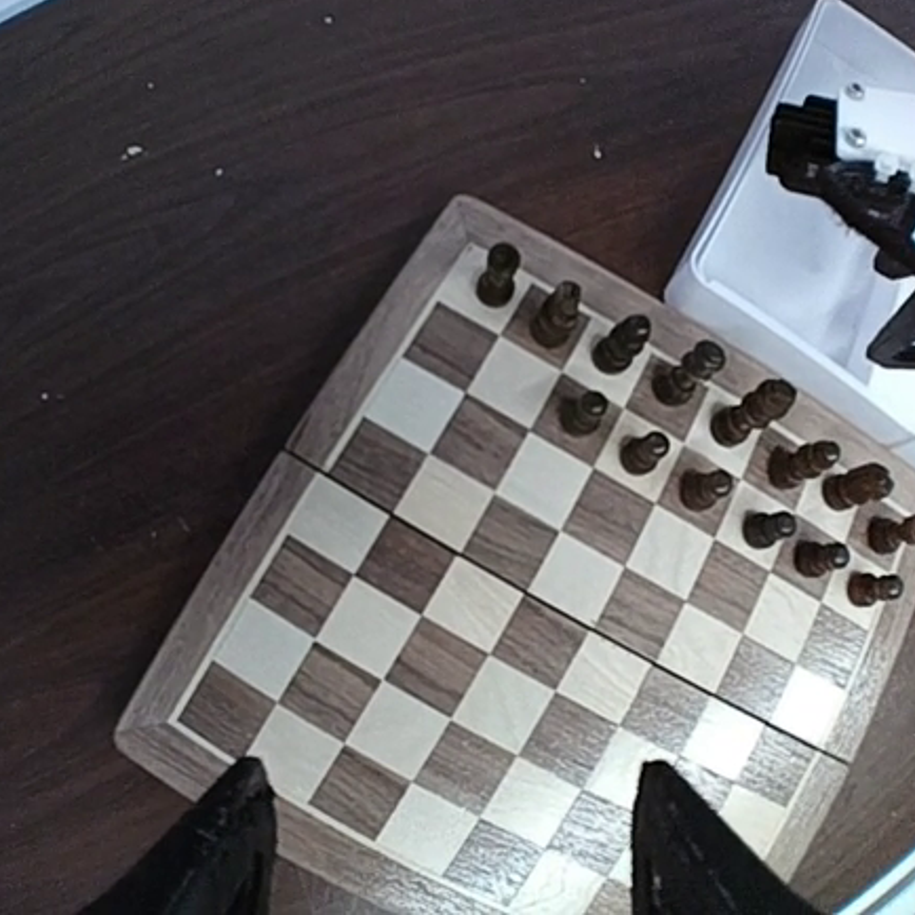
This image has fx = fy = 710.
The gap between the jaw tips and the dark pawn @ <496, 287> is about 23.1 cm.
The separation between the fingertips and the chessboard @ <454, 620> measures 17.8 cm.
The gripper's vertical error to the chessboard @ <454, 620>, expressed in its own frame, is 9.2 cm down.
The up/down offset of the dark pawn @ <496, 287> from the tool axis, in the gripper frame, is 2.0 cm up.
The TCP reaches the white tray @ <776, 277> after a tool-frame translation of 16.9 cm to the right, 1.9 cm up and 28.3 cm forward.
